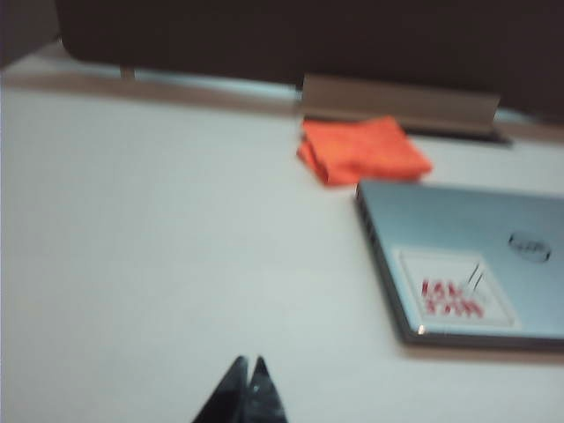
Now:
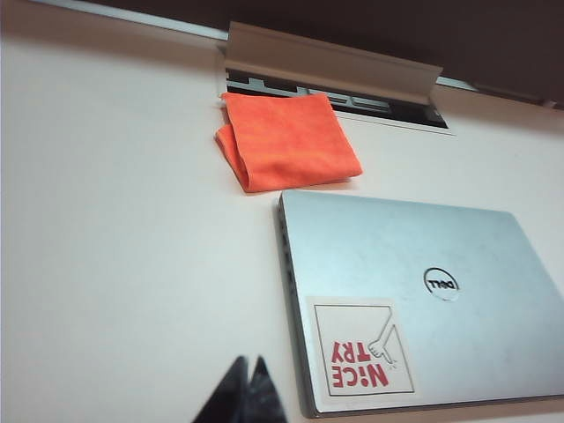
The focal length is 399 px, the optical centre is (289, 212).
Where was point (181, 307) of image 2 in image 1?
[278, 258]
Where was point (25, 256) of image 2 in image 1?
[153, 221]
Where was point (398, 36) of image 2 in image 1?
[453, 75]
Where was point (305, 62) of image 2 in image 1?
[369, 103]
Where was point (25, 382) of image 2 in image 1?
[154, 297]
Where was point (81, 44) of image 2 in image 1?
[190, 102]
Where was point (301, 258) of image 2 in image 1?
[382, 223]
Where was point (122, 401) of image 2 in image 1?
[233, 315]
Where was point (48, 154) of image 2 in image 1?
[168, 163]
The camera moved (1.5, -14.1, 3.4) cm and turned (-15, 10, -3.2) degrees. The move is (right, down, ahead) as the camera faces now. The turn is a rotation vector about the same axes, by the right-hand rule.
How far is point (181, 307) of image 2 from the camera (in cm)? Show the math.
Match in image 1: (278, 258)
Lens distortion: small
Corrected for the turn = (278, 258) rotated by (15, -10, 3.2) degrees = (207, 150)
Shift in y = 150 - 307 = -157 px
Pixels from centre = 150 - 212 = -62 px
Depth = (focal length × move down - pixels from centre × move ahead) / shift = (399 × (-14.1) - (-62) × 3.4) / (-157) = (-5625.9 - (-210.8)) / (-157) = -5415.1 / (-157) = 34.5 cm
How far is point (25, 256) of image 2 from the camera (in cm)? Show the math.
Match in image 1: (153, 221)
Lens distortion: small
Corrected for the turn = (153, 221) rotated by (15, -10, 3.2) degrees = (66, 100)
Shift in y = 100 - 256 = -156 px
Pixels from centre = 100 - 212 = -112 px
Depth = (focal length × move down - pixels from centre × move ahead) / shift = (399 × (-14.1) - (-112) × 3.4) / (-156) = (-5625.9 - (-380.8)) / (-156) = -5245.1 / (-156) = 33.6 cm
